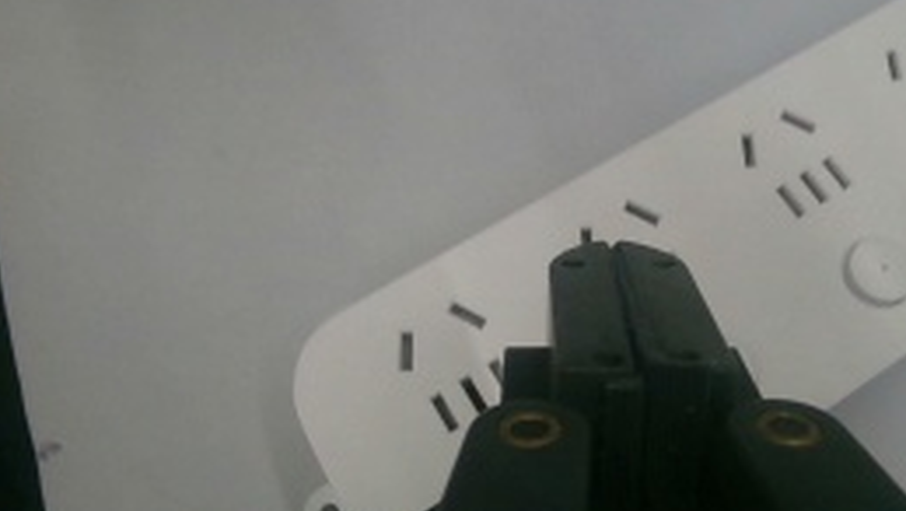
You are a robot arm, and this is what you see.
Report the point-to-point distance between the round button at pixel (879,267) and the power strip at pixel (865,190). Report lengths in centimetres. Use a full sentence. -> The round button at pixel (879,267) and the power strip at pixel (865,190) are 1.8 centimeters apart.
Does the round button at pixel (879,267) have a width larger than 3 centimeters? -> No.
